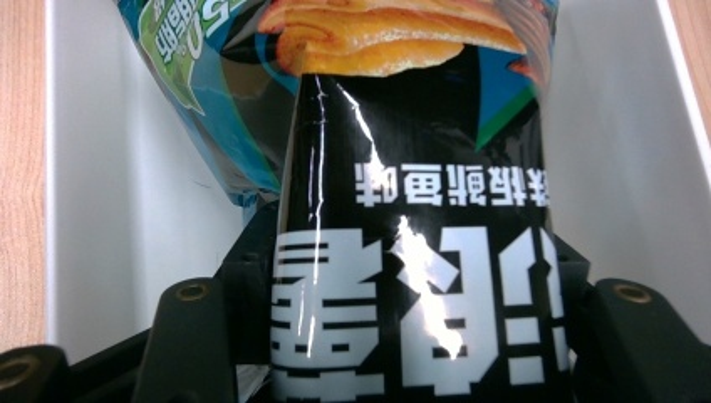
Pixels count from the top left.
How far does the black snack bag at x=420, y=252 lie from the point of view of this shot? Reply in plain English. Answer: Approximately 6.1 cm.
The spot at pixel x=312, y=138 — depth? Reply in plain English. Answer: It's about 6.2 cm away.
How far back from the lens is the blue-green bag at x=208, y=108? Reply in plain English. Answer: Depth: 8.4 cm.
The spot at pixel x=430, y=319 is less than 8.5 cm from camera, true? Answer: yes
